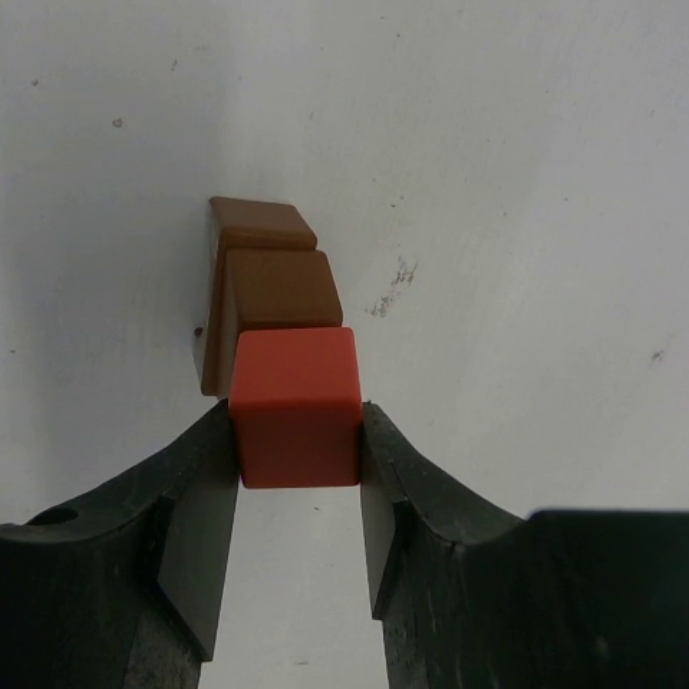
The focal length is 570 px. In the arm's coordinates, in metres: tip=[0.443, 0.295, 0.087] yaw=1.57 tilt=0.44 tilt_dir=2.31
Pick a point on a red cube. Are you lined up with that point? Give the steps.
Red cube: at (294, 401)
Where the gripper would land: (299, 412)
Error right in the image ≈ -0.006 m
Error up in the image ≈ 0.017 m
Image right, in the arm's axes = (cos(yaw), sin(yaw)) = (cos(1.57), sin(1.57)) = (0.001, 1.000)
Image up, in the arm's axes = (-sin(yaw), cos(yaw)) = (-1.000, 0.001)
Move = error right × image right + error up × image up = -0.006 × (0.001, 1.000) + 0.017 × (-1.000, 0.001) = (-0.017, -0.006) m
Goal = tip + move = (0.443, 0.295) + (-0.017, -0.006) = (0.426, 0.289) m
Distance to move = √((-0.017)² + (-0.006)²) = 0.018 m
Lined up (within 0.02 m)? 0.018 < 0.02, so yes
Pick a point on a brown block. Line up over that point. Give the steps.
Brown block: at (277, 290)
Where the gripper would land: (299, 412)
Error right in the image ≈ 0.001 m
Error up in the image ≈ 0.024 m
Image right, in the arm's axes = (cos(yaw), sin(yaw)) = (cos(1.57), sin(1.57)) = (0.001, 1.000)
Image up, in the arm's axes = (-sin(yaw), cos(yaw)) = (-1.000, 0.001)
Move = error right × image right + error up × image up = 0.001 × (0.001, 1.000) + 0.024 × (-1.000, 0.001) = (-0.024, 0.001) m
Goal = tip + move = (0.443, 0.295) + (-0.024, 0.001) = (0.419, 0.296) m
Distance to move = √((-0.024)² + 0.001²) = 0.024 m
Lined up already (within 0.02 m)? 0.024 ≥ 0.02, so no
